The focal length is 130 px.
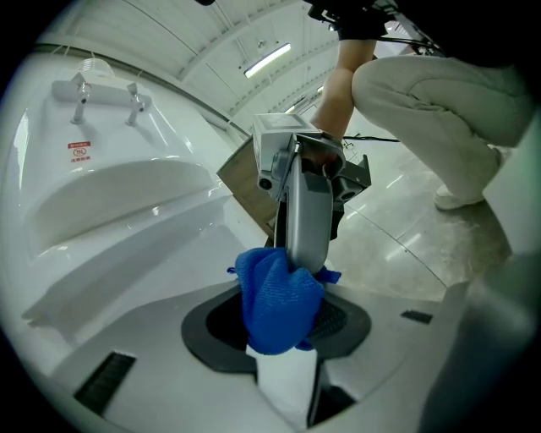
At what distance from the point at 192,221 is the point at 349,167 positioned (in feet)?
0.702

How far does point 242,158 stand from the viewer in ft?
2.731

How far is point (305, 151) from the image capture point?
11.5 centimetres

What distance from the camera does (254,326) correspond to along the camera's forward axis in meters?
0.067

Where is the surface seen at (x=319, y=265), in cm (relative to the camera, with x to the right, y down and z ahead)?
(3.1, 3.3, 7.9)

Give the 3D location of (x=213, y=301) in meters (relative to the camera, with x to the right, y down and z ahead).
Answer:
(-0.036, 0.053, 0.065)

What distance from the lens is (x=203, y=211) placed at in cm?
17.6

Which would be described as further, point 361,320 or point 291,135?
point 291,135

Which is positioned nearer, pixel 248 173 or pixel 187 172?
pixel 187 172

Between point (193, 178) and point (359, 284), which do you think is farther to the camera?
point (359, 284)

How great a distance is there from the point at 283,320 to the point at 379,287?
13.76 inches

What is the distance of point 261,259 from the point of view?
0.095m

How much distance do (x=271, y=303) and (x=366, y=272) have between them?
1.271ft

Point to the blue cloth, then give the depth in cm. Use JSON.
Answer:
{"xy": [277, 300], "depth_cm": 6.8}

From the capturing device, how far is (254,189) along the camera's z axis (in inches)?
35.47

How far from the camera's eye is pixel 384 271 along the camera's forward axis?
0.268 metres

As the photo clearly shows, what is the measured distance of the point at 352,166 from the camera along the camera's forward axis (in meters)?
0.133

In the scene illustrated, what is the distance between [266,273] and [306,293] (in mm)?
29
